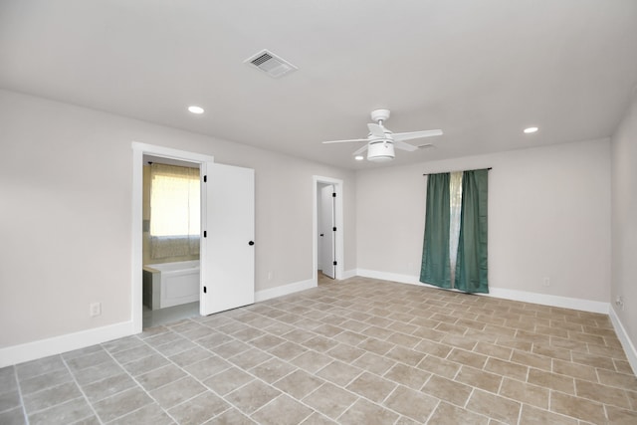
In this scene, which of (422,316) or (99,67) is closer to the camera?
(99,67)

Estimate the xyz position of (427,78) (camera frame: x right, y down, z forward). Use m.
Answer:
(0.92, -1.13, 2.40)

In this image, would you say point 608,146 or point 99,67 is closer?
point 99,67

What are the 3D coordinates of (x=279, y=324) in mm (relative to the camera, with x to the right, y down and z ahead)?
(-498, 1425, 3617)

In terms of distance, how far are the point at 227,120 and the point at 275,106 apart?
796mm

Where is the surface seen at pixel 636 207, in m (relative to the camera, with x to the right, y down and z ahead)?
(2.98, -0.05, 2.68)

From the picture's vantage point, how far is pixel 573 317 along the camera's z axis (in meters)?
3.97

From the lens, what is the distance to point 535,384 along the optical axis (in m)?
2.33

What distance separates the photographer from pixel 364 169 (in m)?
6.68

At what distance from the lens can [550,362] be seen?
8.81 feet

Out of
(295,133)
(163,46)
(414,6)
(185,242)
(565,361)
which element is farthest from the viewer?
(185,242)

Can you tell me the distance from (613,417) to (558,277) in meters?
3.08

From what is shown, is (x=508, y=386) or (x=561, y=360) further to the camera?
(x=561, y=360)

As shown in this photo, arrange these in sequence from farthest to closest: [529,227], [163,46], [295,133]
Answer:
[529,227] → [295,133] → [163,46]

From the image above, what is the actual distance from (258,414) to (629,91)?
4.18 m

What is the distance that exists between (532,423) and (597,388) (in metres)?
0.90

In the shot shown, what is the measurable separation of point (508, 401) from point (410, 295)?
9.79 feet

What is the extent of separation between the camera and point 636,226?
2.66m

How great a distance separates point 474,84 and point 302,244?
3.81 metres

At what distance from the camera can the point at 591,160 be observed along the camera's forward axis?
4227 millimetres

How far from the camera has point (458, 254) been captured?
17.4ft

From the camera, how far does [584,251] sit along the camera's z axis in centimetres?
427

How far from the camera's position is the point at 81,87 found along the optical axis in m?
2.58
